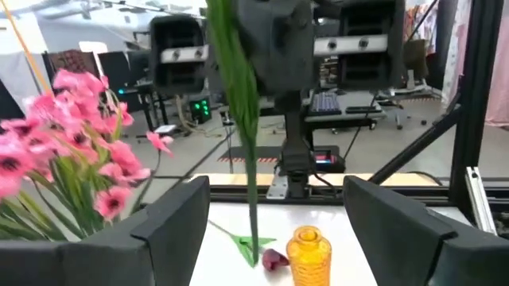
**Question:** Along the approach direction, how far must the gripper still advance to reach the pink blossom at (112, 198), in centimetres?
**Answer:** Around 8.6 centimetres forward.

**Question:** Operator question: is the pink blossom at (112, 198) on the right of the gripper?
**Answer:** No.

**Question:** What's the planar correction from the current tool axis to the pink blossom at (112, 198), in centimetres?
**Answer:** It's 12.9 centimetres left and 5.7 centimetres down.

